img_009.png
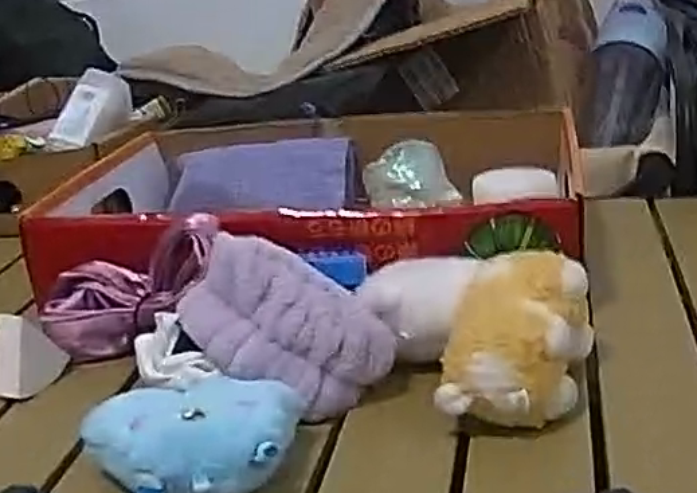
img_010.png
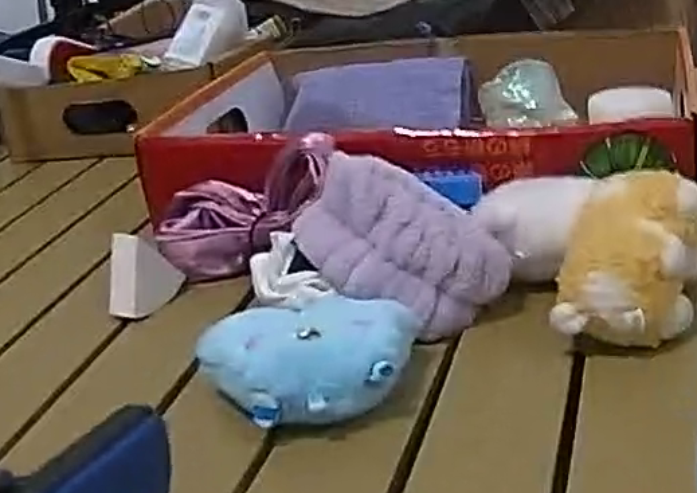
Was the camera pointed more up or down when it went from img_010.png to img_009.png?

Up.

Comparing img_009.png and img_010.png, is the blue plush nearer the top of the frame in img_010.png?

Yes.

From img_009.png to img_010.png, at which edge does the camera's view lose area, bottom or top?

Top.

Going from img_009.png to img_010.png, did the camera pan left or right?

Left.

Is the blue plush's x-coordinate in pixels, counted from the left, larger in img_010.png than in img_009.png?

Yes.

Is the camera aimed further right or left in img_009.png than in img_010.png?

Right.

